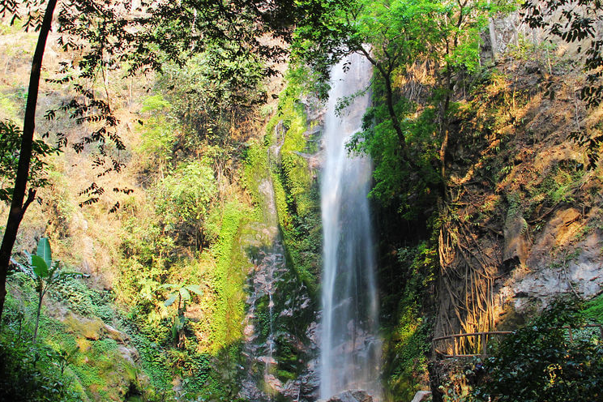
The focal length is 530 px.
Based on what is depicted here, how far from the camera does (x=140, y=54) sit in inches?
279

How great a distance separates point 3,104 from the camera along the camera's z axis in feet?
58.9

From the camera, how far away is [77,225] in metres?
17.2

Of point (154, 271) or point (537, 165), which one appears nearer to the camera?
point (537, 165)

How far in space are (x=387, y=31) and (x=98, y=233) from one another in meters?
11.1

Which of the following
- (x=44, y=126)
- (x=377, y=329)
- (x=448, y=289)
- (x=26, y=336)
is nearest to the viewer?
(x=26, y=336)

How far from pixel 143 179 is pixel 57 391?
39.1ft

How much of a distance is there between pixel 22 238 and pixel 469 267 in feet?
40.9

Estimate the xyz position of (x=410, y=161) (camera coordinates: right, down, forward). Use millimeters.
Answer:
(2850, -1032, 13617)

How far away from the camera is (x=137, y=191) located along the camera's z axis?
18957 millimetres

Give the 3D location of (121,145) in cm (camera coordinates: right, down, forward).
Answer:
(-221, -70, 673)

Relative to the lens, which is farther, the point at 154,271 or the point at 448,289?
the point at 154,271

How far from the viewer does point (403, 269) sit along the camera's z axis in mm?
16162

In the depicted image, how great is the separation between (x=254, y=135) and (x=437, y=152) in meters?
8.84

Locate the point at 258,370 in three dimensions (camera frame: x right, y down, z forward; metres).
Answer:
(-1.28, 5.23, 17.07)

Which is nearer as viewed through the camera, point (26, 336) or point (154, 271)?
point (26, 336)

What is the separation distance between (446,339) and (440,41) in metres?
7.33

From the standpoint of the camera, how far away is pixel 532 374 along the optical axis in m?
5.96

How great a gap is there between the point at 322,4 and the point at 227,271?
39.4 ft

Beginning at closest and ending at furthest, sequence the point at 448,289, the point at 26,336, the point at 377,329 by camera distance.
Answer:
the point at 26,336, the point at 448,289, the point at 377,329

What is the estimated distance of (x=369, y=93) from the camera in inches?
744

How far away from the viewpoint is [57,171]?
1726cm

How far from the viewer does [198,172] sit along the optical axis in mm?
18839
